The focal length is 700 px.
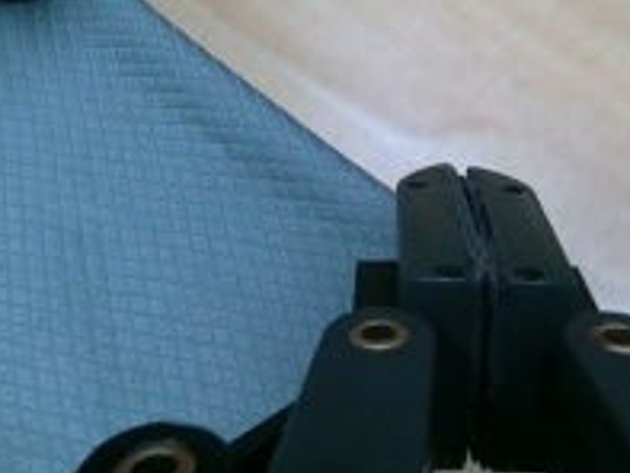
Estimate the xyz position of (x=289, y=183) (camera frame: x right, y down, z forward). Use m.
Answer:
(-0.004, -0.009, 0.125)

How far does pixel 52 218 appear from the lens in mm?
116

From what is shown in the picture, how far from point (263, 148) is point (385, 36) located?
37 mm

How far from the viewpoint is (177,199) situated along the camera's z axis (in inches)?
5.10

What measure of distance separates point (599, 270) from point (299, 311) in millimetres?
54

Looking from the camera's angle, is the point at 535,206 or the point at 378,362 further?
the point at 535,206

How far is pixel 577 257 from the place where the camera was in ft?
0.39

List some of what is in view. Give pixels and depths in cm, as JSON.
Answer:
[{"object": "cloth", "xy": [17, 302], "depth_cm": 10.6}]

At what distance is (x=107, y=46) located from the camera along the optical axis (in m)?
0.15

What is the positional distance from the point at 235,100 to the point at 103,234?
1.59 inches

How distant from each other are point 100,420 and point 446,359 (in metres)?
0.05

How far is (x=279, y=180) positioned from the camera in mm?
128

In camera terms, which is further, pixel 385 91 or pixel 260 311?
pixel 385 91

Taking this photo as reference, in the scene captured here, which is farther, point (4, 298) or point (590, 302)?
point (4, 298)

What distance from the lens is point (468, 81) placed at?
0.453 feet

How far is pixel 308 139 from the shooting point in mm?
134

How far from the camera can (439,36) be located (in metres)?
0.14

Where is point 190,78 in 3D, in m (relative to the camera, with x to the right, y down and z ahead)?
(-0.024, -0.032, 0.142)
